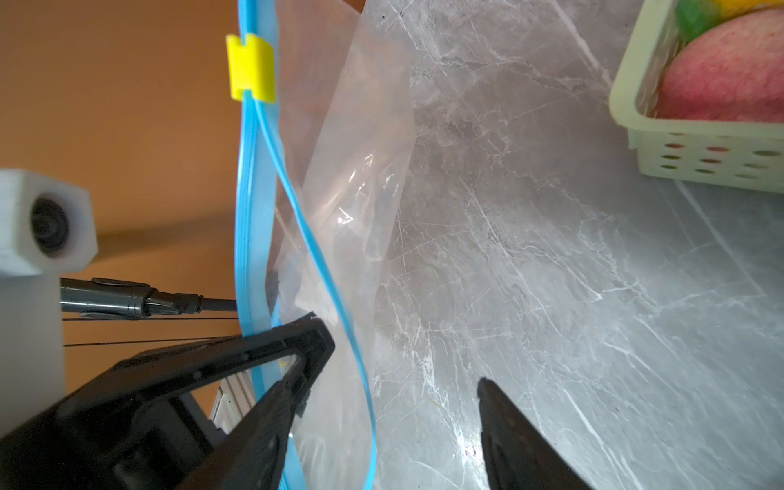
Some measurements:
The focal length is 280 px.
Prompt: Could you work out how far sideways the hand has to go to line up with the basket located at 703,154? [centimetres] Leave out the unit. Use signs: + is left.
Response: -16.1

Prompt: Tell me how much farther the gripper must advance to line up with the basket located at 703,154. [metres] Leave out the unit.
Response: 0.081

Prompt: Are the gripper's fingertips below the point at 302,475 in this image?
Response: no

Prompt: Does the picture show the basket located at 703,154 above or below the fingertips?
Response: above

